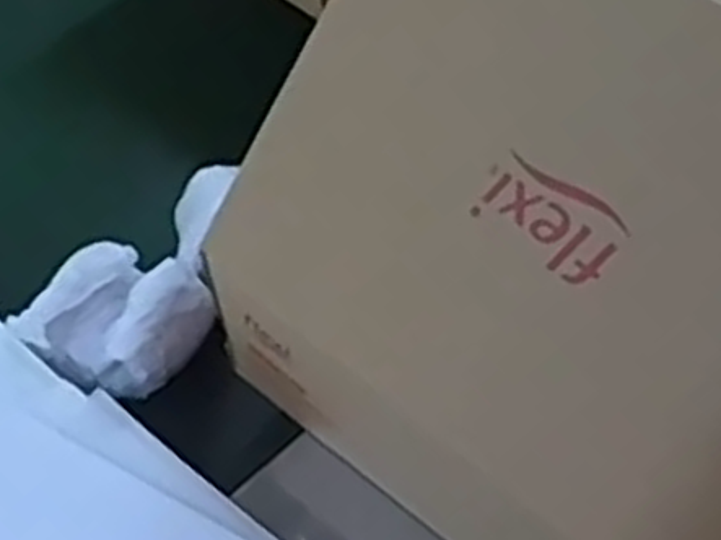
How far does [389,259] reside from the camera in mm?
593

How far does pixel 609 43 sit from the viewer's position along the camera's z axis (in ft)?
1.750

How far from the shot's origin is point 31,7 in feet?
3.755

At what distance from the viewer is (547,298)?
0.554 metres

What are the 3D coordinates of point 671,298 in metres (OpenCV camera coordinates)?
(0.149, 0.013, 0.530)

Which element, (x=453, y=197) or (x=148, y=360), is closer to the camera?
(x=453, y=197)

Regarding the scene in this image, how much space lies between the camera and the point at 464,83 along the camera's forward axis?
58.2 cm

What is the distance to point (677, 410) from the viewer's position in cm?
53.5

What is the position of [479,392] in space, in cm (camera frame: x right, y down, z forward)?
(6.0, 6.2, 56.8)

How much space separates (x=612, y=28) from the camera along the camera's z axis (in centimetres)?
53.2

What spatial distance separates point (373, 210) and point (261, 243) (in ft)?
0.228

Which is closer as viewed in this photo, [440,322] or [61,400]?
[440,322]

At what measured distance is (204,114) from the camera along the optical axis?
1.150m

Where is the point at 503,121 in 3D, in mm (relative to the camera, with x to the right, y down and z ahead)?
(72, -75, 568)

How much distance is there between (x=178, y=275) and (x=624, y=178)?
343mm

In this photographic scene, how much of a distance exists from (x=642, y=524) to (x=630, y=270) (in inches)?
4.93

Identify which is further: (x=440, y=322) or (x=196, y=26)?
(x=196, y=26)

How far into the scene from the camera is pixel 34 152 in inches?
45.40

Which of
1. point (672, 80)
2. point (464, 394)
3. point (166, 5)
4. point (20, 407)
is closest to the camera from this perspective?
point (672, 80)

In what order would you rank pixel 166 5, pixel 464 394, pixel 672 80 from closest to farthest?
pixel 672 80 → pixel 464 394 → pixel 166 5

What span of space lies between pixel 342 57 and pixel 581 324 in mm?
195

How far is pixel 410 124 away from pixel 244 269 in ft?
0.420

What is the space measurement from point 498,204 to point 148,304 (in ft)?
0.931
